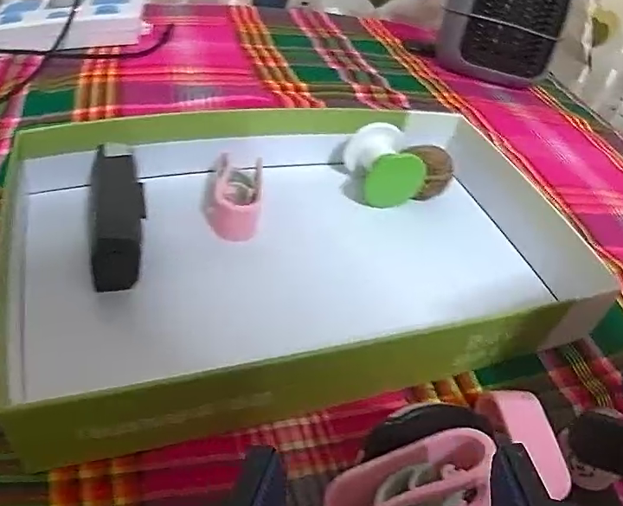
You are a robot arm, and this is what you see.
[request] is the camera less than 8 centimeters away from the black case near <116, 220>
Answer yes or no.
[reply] no
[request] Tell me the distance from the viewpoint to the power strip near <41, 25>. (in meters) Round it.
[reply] 0.35 meters
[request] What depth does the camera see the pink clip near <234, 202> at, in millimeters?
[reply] 234 millimeters
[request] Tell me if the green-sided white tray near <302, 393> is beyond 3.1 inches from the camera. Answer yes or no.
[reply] yes
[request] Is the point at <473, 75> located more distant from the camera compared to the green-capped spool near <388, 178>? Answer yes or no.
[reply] yes
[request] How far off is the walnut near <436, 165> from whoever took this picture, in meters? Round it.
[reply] 0.27 meters
